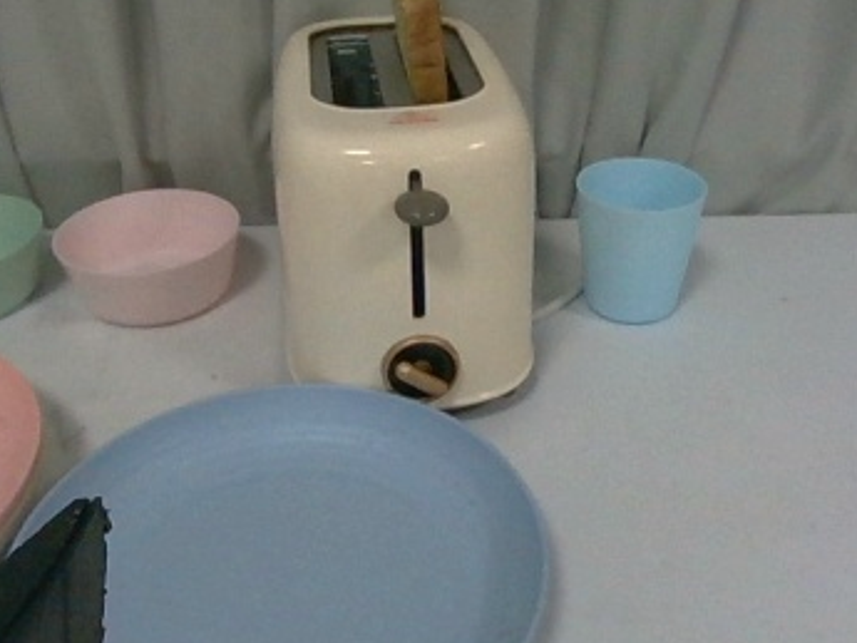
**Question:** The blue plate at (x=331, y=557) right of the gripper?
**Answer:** No.

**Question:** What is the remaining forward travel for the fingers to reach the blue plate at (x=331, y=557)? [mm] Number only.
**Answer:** 243

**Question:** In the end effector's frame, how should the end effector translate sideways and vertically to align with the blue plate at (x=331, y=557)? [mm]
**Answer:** left 35 and down 255

